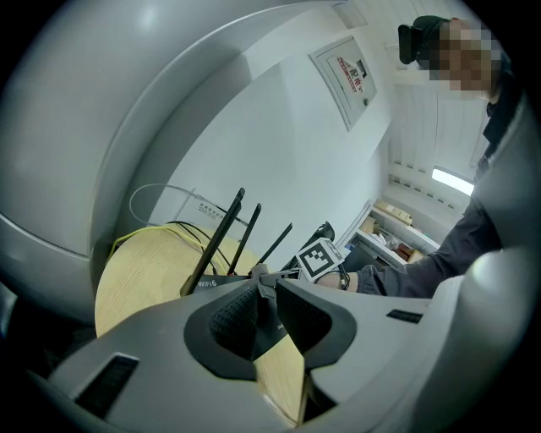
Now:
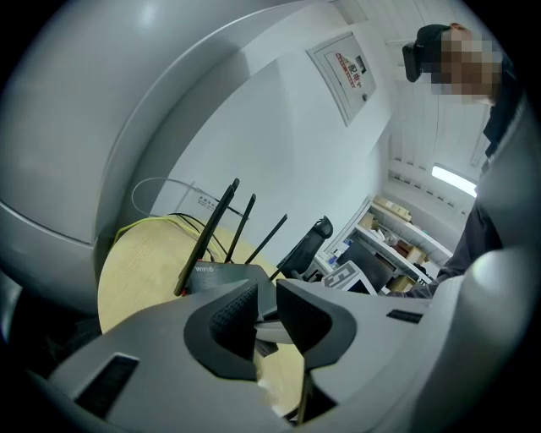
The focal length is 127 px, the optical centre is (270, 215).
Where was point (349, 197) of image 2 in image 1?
[350, 202]
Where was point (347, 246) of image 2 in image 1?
[348, 251]
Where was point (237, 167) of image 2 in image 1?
[239, 173]
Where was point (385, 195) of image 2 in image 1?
[386, 199]
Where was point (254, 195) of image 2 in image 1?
[259, 205]
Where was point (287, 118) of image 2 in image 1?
[290, 123]
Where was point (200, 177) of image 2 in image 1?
[201, 183]
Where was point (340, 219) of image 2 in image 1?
[341, 224]
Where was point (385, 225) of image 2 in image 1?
[386, 229]
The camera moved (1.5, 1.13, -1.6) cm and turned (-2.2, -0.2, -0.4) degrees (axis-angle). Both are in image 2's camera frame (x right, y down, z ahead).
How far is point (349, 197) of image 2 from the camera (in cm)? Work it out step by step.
In image 1: (350, 202)
Lens distortion: too large to triangulate
Estimated depth ≈ 153.7 cm
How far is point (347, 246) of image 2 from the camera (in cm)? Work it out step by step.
In image 1: (348, 251)
Lens distortion: too large to triangulate
Estimated depth ≈ 178.2 cm
